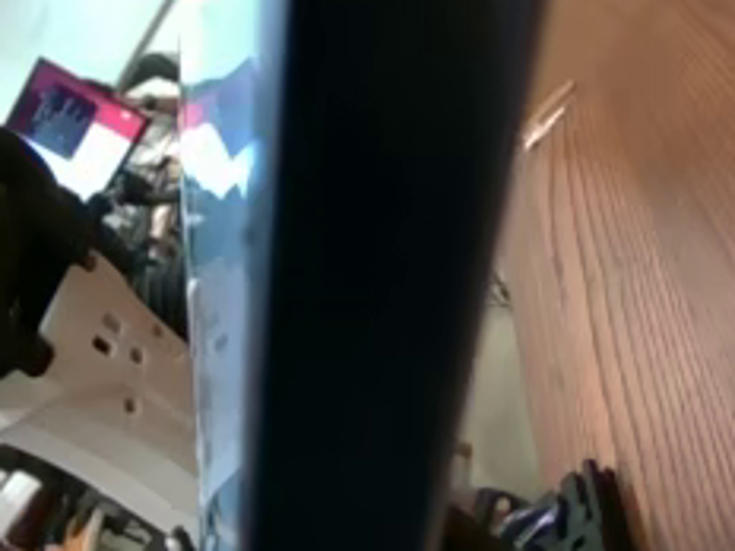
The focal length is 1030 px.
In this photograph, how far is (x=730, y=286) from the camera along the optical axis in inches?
24.57

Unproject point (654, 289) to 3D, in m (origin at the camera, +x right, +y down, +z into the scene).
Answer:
(0.183, 0.008, 0.687)

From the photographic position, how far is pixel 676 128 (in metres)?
0.763

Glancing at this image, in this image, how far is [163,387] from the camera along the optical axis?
37.0 cm

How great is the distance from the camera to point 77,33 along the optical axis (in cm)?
401.3

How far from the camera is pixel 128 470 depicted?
1.221ft

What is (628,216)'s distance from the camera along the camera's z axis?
0.758m

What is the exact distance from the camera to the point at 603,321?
719 millimetres

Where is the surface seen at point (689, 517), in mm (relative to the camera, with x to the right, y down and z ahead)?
(164, 125, 559)

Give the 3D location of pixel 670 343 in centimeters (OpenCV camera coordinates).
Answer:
(18.0, 4.0, 64.6)

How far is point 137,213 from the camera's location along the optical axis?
10.003 feet

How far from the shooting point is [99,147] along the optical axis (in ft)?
10.977
